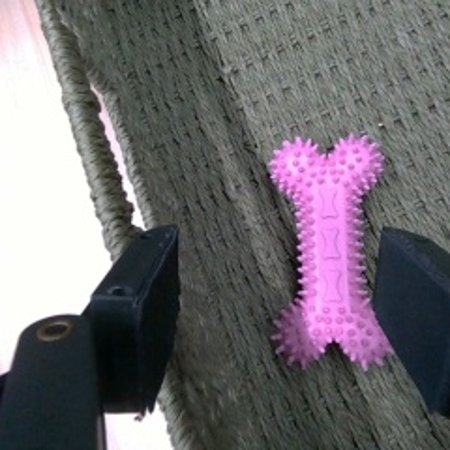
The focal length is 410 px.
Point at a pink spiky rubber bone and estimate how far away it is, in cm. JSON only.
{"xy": [325, 180], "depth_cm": 20.9}
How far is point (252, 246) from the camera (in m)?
0.233
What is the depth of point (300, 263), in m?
0.227
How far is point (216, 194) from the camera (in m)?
0.243
